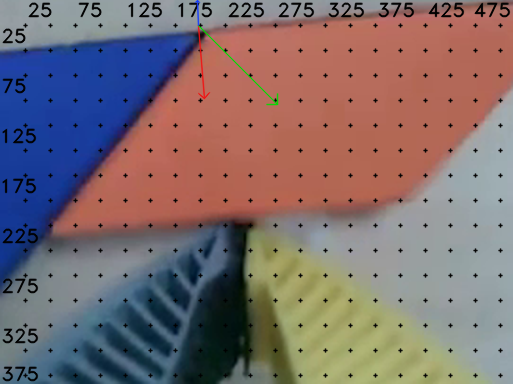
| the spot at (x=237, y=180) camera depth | 114 millimeters |
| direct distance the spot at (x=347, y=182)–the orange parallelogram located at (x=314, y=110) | 11 millimeters |
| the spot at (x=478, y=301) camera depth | 125 millimeters |
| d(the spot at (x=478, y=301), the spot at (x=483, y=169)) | 20 millimeters |
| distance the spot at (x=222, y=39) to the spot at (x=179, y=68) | 7 millimeters |
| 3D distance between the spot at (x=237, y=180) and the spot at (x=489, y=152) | 36 millimeters |
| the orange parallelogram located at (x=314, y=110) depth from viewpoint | 111 millimeters |
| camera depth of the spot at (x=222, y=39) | 109 millimeters |
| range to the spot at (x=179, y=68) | 111 millimeters |
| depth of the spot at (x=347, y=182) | 114 millimeters |
